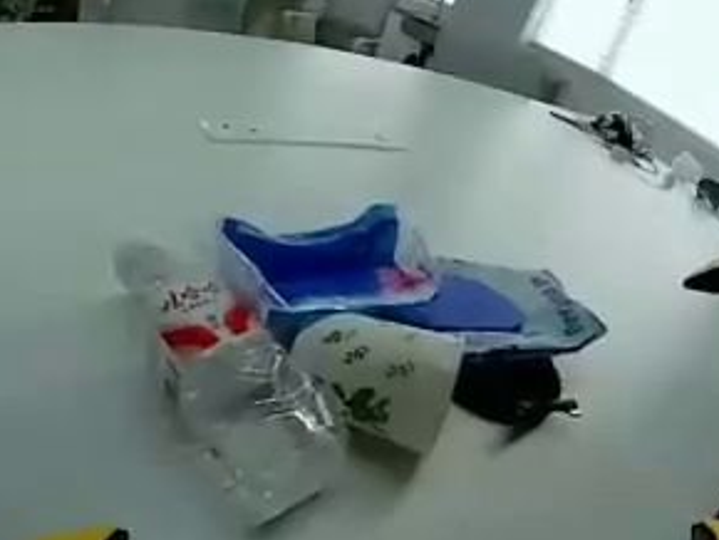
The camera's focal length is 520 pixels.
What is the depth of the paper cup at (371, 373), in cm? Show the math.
Real span ≈ 5.5 cm
Edge pixels: (358, 430), (384, 324)
Apparent span = √((384 − 358)² + (430 − 324)²) = 109 px
Distance from the camera = focal length × real span ÷ apparent span = 520 × 5.5 ÷ 109 = 26.2 cm
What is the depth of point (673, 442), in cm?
38.1
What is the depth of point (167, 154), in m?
0.451
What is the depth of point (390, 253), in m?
0.344
